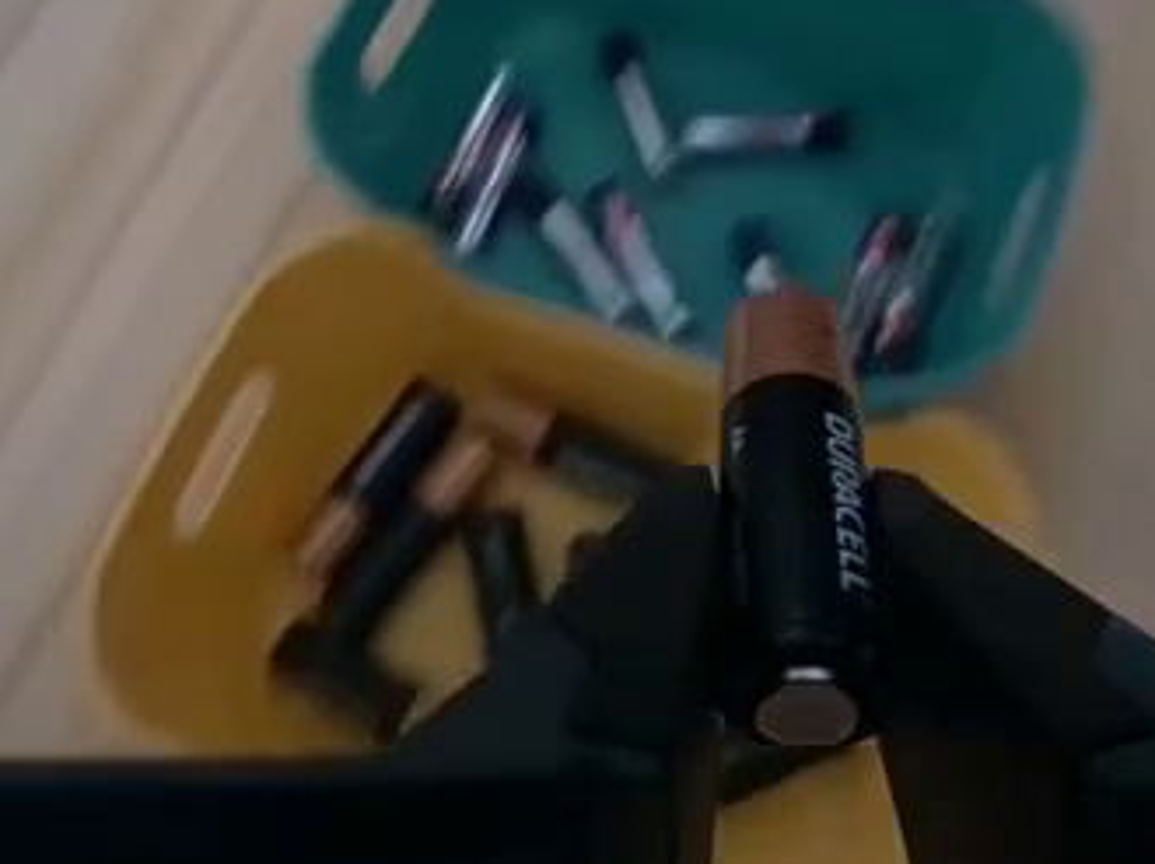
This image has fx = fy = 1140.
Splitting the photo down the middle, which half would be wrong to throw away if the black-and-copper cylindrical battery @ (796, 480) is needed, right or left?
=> right
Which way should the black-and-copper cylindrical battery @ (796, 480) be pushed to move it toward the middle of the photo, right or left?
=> left
